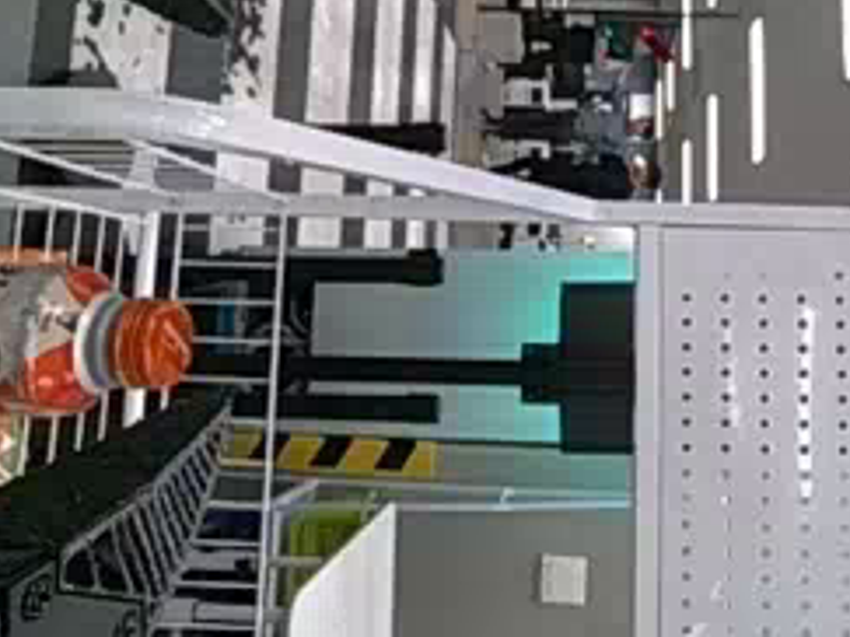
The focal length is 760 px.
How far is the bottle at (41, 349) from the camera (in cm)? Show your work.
Physical size ~ 5.9 cm
Endpoints: (40, 409), (44, 262)
Size in pixels = sqrt((44 - 40)**2 + (409 - 262)**2) = 147 px
Depth = focal length * physical size / size in pixels = 760 * 5.9 / 147 = 30.5 cm
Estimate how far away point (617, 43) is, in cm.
741.7
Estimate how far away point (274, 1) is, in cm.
292.7
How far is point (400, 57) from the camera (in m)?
4.821
